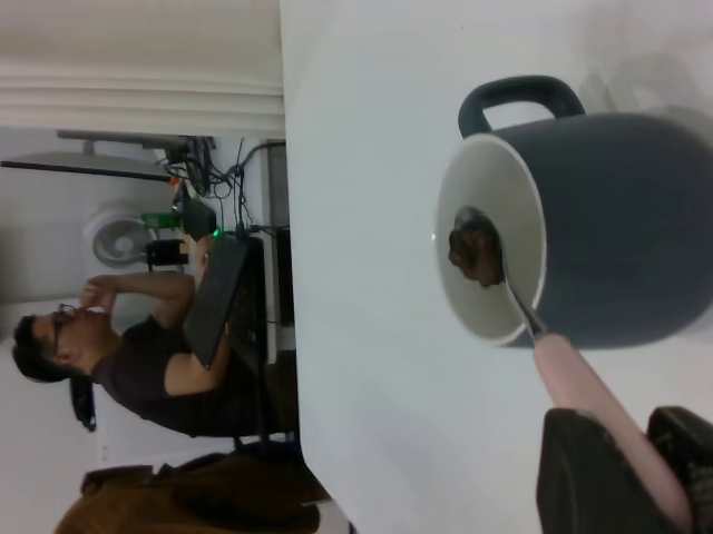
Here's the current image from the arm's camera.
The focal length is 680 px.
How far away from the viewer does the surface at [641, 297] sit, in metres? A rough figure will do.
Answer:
0.23
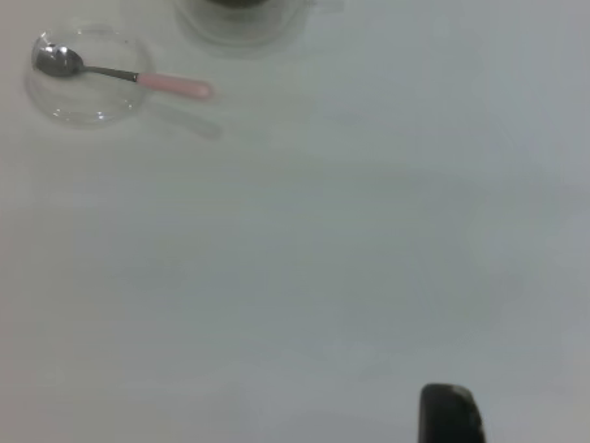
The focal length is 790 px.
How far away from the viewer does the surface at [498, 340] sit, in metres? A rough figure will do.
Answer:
0.48
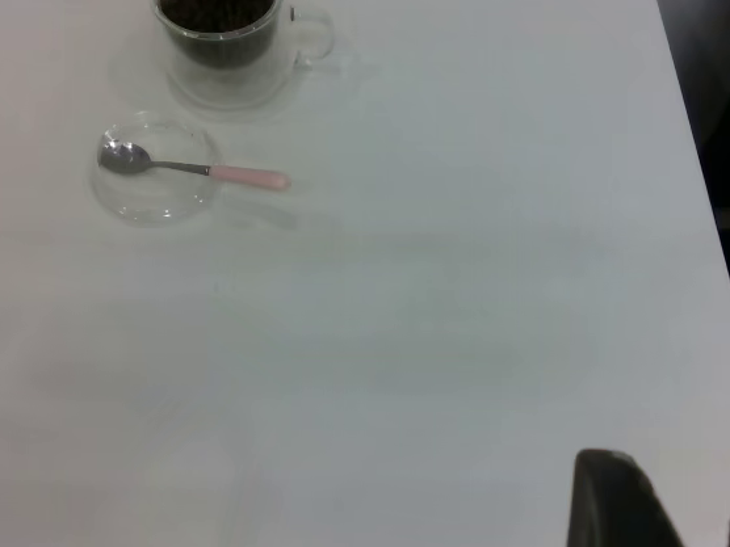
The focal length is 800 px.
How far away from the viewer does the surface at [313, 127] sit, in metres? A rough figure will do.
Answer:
0.58
